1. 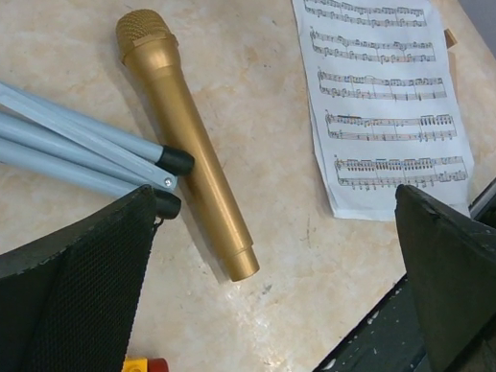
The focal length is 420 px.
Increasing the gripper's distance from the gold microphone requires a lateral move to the right.
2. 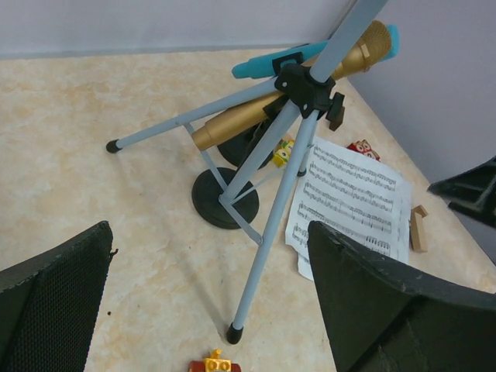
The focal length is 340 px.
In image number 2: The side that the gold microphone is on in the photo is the right.
